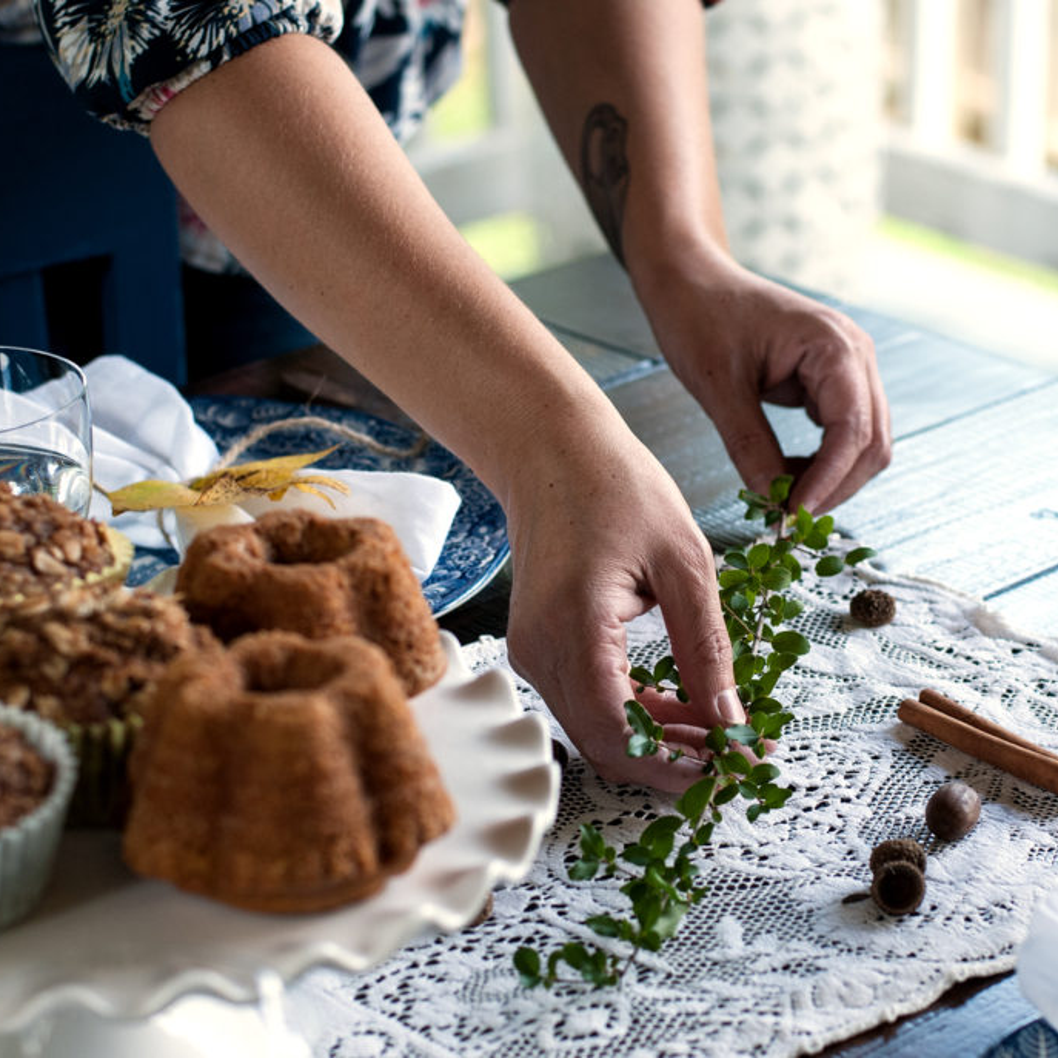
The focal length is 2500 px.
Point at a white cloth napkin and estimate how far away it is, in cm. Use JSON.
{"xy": [188, 451], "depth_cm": 115.5}
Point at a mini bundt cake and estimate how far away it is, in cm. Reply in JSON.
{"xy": [281, 776], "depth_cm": 69.0}
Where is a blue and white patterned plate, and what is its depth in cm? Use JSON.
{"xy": [465, 533], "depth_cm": 112.4}
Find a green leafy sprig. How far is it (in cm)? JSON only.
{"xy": [723, 761], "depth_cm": 91.7}
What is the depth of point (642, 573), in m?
0.955
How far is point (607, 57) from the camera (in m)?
1.328
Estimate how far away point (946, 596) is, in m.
1.094
